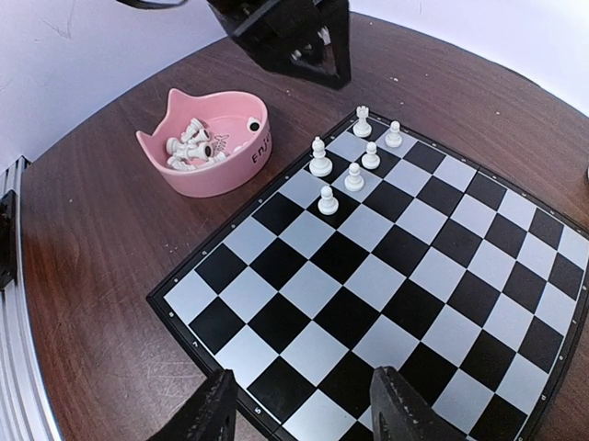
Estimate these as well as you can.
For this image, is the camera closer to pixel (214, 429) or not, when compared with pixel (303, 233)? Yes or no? Yes
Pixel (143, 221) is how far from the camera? About 28.9 centimetres
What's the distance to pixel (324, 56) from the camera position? About 20.7 centimetres
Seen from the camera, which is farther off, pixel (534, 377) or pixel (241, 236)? Pixel (241, 236)
